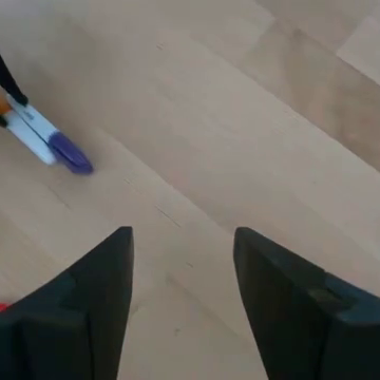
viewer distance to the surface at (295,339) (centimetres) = 7.4
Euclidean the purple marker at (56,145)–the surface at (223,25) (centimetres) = 14.9
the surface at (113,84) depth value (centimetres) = 24.7
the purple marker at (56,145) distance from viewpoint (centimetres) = 23.5
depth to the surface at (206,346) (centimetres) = 22.5
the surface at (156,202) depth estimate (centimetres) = 23.7
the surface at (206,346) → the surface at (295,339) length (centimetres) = 16.8
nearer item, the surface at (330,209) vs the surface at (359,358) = surface at (359,358)
